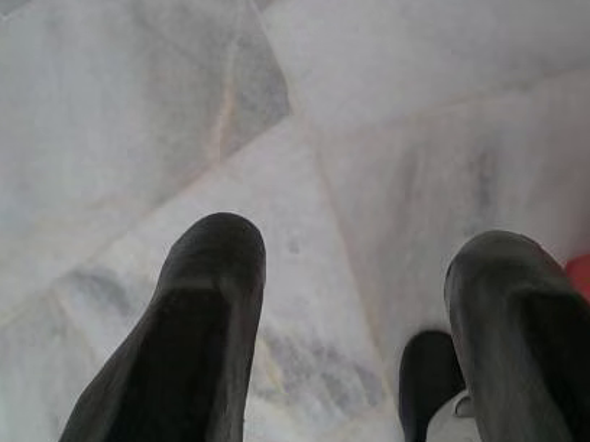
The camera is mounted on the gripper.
**Question:** Quick one: the surface at (421, 434) nearer the lens than the surface at (155, 132)?
**Answer:** Yes.

**Question:** Give me the depth of the surface at (268, 6). [inches]
**Answer:** 28.1 inches.

**Question:** Give the depth of the surface at (28, 143) relative to the camera. [inches]
**Answer:** 29.7 inches.

**Question:** Compute the depth of the surface at (339, 49) in camera coordinates. [inches]
**Answer:** 27.3 inches.

**Question:** Please determine how far apart the surface at (421, 434) and the surface at (155, 132) are. [inches]
**Answer:** 18.2 inches.

**Question:** Calculate the distance from the surface at (268, 6) to the surface at (307, 237). [inches]
**Answer:** 11.3 inches.

